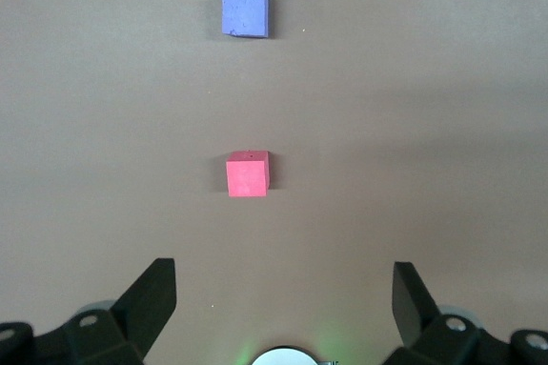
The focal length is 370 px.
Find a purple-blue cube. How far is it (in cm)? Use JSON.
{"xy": [244, 8], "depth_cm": 52.3}
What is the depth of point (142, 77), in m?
0.599
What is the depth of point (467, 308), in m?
0.708
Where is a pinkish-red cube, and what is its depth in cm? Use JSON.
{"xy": [246, 165], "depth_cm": 57.7}
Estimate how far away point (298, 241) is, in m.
0.670
